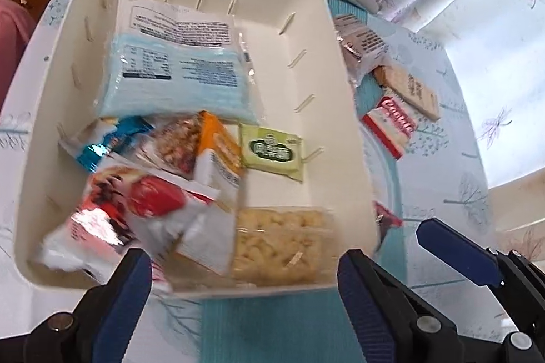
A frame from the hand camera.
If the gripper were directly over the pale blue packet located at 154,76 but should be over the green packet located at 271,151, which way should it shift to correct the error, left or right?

right

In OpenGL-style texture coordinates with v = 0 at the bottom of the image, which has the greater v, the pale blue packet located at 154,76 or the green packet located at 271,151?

the pale blue packet

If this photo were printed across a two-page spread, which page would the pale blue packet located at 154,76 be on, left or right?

left

